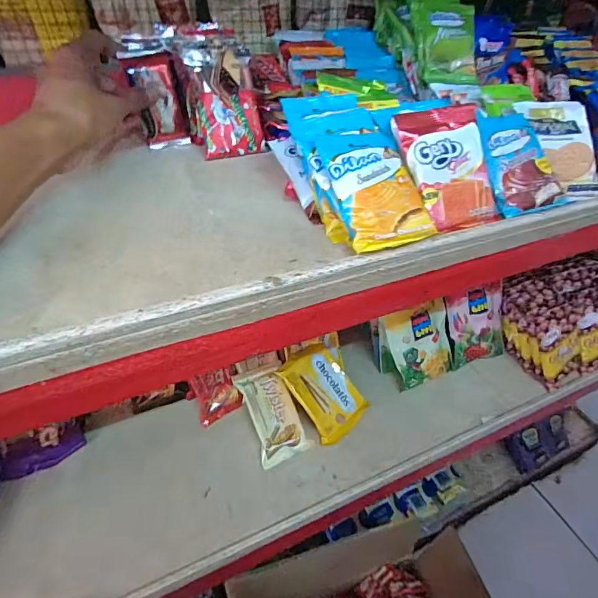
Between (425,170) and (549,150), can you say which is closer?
(425,170)

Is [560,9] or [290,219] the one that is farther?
[560,9]

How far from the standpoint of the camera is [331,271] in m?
0.271

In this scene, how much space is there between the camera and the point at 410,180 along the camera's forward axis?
307mm

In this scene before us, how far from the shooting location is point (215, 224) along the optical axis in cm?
32.8

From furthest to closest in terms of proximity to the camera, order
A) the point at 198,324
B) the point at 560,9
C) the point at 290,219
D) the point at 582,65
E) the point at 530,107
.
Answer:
1. the point at 560,9
2. the point at 582,65
3. the point at 530,107
4. the point at 290,219
5. the point at 198,324

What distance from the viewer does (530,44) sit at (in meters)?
0.615

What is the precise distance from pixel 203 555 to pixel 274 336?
37.3cm

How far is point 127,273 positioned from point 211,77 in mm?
233

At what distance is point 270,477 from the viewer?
57.7 centimetres

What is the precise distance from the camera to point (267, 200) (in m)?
0.361

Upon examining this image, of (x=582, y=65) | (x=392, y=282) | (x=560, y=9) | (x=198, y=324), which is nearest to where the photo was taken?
(x=198, y=324)

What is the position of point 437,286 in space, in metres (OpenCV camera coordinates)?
(0.115, -0.011, 0.331)

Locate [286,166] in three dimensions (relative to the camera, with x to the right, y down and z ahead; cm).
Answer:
(-1.1, -11.7, 35.2)

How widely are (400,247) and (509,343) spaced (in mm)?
545

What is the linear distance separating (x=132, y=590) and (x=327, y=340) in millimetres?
388

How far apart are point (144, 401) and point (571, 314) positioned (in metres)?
0.701

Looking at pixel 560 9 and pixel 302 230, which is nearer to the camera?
pixel 302 230

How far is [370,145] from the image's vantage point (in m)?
0.316

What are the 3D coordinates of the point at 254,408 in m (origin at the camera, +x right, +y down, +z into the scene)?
(-0.064, 0.159, 0.607)

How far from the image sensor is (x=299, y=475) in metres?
0.576

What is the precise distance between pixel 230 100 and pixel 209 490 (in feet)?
1.595

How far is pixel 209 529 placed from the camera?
1.752 ft
